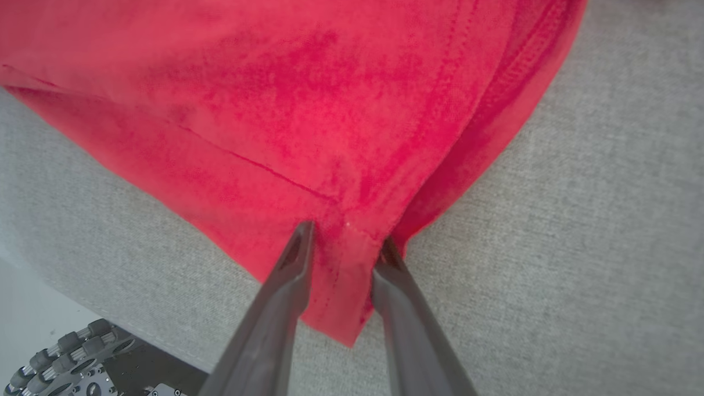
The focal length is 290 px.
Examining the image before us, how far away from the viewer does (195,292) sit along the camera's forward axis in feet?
0.384

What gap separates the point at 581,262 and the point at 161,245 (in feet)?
0.523

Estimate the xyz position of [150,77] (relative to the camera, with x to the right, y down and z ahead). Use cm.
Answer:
(-8.8, -5.3, 12.4)

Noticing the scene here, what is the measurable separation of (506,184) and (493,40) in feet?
0.167

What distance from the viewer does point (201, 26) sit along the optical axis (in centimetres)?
12.1

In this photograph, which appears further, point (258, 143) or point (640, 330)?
point (258, 143)

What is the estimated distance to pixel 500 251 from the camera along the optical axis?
9.0 cm

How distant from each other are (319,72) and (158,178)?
88 mm

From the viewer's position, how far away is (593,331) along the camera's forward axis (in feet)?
0.270

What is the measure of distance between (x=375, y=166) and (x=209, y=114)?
0.247 ft

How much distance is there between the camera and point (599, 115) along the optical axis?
8.7 centimetres

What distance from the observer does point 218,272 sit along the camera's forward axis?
0.115 meters

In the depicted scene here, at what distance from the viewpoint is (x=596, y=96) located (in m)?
0.088

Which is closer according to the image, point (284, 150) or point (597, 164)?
point (597, 164)

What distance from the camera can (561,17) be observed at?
90 millimetres

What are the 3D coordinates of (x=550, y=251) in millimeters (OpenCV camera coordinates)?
(62, 17, 87)

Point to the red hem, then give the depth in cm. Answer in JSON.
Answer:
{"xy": [342, 263], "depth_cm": 10.3}

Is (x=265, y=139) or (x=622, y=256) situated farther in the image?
(x=265, y=139)
